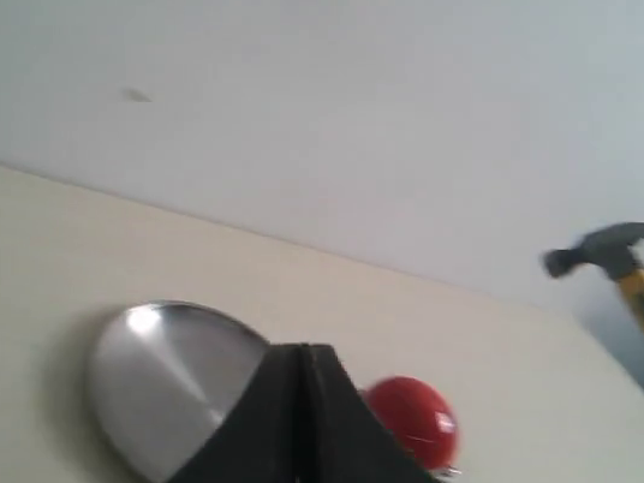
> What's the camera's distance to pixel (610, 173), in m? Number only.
0.822
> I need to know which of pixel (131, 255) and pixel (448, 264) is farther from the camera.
pixel (448, 264)
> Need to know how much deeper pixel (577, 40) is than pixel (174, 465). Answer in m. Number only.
0.238
